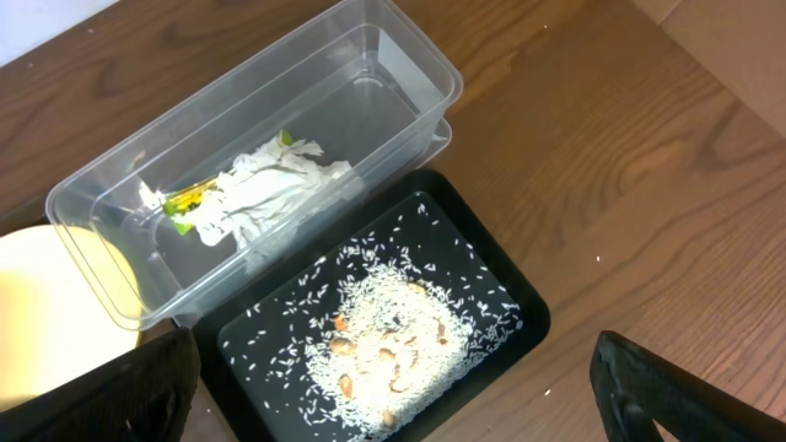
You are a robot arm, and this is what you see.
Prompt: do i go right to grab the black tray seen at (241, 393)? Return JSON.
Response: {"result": false}

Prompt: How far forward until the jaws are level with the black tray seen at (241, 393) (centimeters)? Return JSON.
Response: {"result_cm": 18.8}

